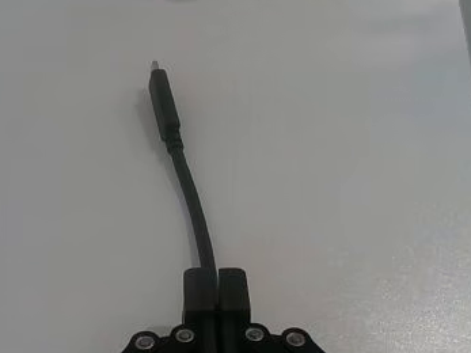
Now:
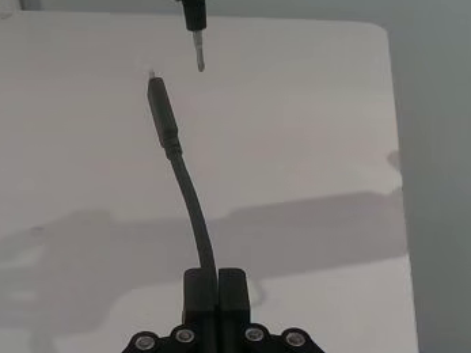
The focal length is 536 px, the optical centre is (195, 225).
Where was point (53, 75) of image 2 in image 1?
out of view
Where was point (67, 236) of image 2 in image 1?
out of view
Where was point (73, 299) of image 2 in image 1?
[64, 44]
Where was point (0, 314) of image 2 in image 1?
out of view
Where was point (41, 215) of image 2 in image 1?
out of view
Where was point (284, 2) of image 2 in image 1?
out of view
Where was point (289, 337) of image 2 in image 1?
on the gripper
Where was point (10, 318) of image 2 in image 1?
out of view
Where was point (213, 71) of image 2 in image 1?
out of view
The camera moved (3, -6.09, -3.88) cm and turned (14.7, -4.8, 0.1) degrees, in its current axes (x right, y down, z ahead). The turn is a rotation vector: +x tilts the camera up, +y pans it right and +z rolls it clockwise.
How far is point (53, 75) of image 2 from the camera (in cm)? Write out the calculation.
Match in image 1: out of view, so can't triangulate
Depth by eye ≈ 52.7 cm
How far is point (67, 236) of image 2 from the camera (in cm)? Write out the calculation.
Match in image 1: out of view, so can't triangulate
Depth by eye ≈ 34.8 cm
